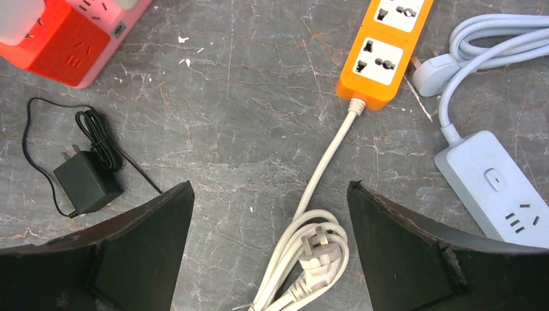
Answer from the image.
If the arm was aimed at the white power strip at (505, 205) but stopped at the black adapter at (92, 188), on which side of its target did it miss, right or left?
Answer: left
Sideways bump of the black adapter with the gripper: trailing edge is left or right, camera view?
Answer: right
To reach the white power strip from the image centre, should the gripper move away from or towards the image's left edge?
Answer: away from
